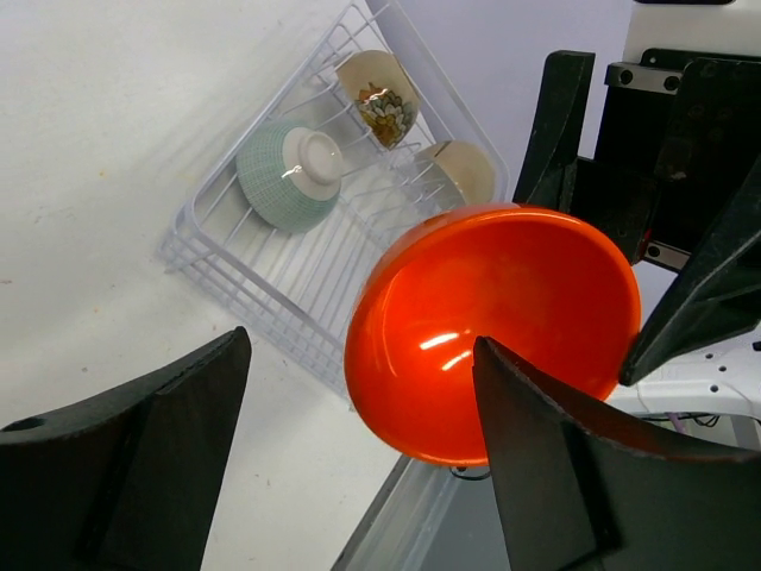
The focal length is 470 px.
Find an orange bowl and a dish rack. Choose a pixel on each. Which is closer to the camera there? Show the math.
Orange bowl: at (529, 278), depth ≈ 19.0 cm
Dish rack: at (291, 284), depth ≈ 47.4 cm
Comparison: 19.0 < 47.4
Answer: orange bowl
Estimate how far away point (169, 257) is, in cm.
38.5
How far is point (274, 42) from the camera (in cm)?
52.8
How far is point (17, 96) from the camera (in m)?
0.329
